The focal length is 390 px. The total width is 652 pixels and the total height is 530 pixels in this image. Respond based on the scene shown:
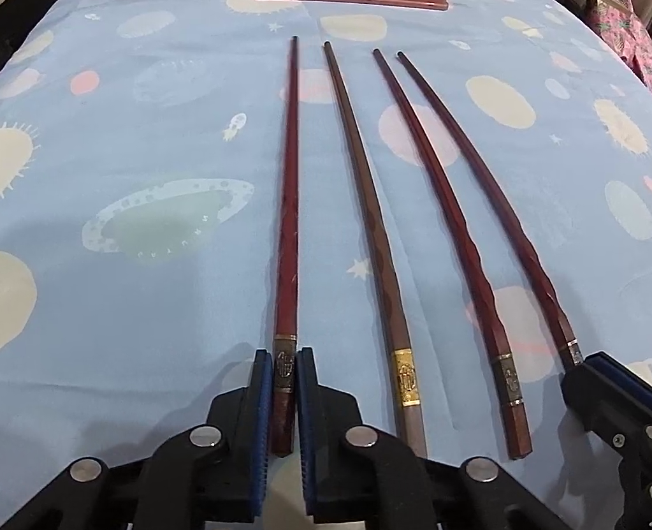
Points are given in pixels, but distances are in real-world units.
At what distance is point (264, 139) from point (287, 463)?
0.464 ft

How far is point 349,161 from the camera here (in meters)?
0.179

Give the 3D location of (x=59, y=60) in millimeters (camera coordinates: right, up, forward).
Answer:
(-187, 148, 204)

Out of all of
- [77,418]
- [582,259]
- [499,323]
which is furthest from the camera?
[582,259]

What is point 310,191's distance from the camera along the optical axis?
167 millimetres

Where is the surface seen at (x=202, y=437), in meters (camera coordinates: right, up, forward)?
(-0.024, -0.036, 0.072)

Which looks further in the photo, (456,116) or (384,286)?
(456,116)

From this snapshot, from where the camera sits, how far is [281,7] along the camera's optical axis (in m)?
0.257

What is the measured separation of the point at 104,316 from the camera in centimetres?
12.7

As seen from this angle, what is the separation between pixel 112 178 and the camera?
158mm

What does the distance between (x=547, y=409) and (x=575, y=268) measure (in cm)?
7.4

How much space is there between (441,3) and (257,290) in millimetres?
327

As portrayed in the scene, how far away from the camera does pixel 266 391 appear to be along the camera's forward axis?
0.099 meters

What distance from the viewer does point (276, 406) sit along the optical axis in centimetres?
11.7

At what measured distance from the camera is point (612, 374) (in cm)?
11.6

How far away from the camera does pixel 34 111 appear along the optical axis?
0.578ft

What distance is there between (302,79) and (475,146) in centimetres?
10.5

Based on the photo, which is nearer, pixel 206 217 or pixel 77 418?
pixel 77 418

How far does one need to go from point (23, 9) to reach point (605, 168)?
20.59 inches

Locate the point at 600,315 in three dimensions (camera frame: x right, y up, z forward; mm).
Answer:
(135, -25, 156)

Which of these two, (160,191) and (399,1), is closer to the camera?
(160,191)

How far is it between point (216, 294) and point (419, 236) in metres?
0.086

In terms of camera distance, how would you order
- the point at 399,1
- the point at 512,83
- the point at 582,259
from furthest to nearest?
the point at 399,1 → the point at 512,83 → the point at 582,259
